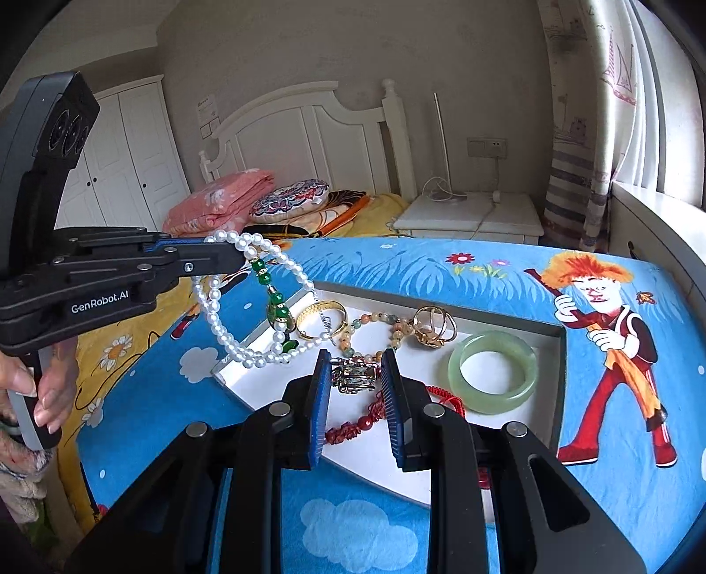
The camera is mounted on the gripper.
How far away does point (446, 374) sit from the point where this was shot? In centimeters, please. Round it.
Around 22 centimeters
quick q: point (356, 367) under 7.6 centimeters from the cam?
Nope
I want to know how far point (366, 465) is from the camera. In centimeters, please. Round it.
Around 17 centimeters
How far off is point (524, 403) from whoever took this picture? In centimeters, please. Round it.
Around 17 centimeters
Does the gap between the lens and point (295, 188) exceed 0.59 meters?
Yep
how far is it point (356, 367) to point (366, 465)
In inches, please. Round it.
Around 4 inches
